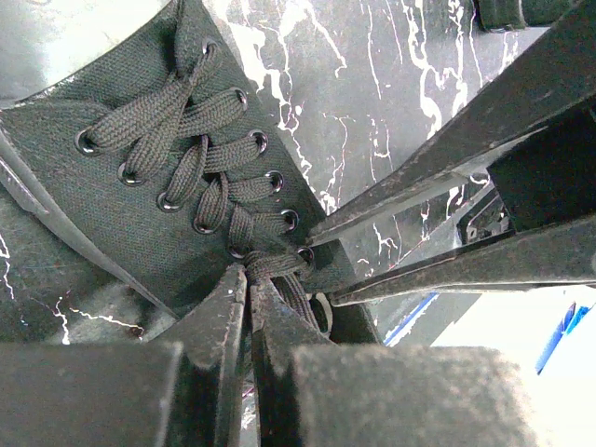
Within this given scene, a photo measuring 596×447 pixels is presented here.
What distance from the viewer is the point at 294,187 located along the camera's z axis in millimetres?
157

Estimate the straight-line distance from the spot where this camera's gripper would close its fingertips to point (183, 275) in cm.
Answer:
2.5

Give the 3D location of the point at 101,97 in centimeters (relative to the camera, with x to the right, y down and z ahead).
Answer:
(-5.7, -3.7, 11.1)

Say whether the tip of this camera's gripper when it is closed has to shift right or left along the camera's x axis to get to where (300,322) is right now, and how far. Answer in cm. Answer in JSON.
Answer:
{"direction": "right", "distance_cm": 1.9}

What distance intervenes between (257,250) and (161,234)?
0.036 metres

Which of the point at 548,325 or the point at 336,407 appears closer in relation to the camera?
the point at 336,407

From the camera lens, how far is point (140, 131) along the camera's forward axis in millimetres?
115

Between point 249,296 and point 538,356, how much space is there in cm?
74.3

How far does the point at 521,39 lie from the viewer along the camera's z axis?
38.1cm

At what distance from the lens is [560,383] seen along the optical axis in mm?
776

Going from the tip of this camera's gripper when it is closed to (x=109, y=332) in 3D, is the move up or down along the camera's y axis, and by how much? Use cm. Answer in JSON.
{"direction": "down", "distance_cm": 3.0}

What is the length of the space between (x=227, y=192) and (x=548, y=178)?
108 millimetres

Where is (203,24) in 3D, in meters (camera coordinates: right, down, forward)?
(-0.030, -0.063, 0.125)

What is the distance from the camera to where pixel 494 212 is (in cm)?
42.2

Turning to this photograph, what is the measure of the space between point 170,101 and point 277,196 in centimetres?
5.3

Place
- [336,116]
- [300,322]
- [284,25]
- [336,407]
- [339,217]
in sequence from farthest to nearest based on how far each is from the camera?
1. [336,116]
2. [284,25]
3. [339,217]
4. [300,322]
5. [336,407]

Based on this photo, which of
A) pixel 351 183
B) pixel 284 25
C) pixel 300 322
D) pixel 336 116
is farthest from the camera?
pixel 351 183

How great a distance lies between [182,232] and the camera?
5.69 inches

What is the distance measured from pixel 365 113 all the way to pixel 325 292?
13.4cm

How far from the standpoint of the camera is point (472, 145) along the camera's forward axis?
0.116m

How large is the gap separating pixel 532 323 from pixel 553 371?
19.1 centimetres

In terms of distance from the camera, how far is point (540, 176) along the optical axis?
14.6 centimetres

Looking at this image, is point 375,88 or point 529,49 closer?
point 529,49

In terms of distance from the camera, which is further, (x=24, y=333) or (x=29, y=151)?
(x=24, y=333)

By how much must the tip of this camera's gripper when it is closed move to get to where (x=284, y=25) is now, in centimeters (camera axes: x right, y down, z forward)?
(1.2, -11.7, 5.1)

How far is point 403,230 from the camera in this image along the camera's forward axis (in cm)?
32.2

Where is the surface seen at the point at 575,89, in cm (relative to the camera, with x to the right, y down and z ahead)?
(6.4, -3.1, 10.1)
